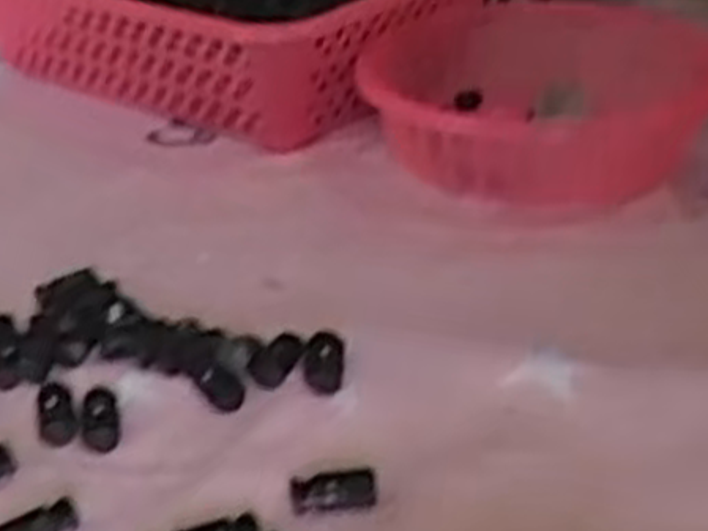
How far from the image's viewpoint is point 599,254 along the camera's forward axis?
0.546 metres

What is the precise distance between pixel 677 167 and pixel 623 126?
0.038 meters

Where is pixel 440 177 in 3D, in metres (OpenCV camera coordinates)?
(0.039, -0.040, 0.573)

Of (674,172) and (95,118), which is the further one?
(95,118)

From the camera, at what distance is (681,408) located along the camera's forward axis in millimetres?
429

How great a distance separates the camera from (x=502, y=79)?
0.656 m

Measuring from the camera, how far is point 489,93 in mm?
664

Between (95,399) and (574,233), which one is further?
(574,233)

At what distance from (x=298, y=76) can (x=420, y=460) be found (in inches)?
9.67

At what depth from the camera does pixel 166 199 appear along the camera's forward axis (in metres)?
0.586

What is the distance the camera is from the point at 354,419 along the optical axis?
0.427 metres

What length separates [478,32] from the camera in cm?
63.7

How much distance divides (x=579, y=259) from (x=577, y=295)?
0.038 meters

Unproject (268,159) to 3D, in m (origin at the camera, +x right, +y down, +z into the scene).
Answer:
(-0.041, -0.051, 0.611)

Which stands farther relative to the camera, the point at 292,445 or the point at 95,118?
the point at 95,118

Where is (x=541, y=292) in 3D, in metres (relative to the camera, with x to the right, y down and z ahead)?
(0.074, 0.010, 0.514)

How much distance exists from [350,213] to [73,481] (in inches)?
8.24

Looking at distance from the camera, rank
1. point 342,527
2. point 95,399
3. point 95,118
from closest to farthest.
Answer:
point 342,527 < point 95,399 < point 95,118

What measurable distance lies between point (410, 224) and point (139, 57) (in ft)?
0.603

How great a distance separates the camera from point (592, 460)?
41.2cm

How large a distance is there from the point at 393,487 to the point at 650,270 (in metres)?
0.178

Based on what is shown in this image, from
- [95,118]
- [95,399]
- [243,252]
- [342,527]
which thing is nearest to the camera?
[342,527]

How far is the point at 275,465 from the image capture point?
0.408 metres
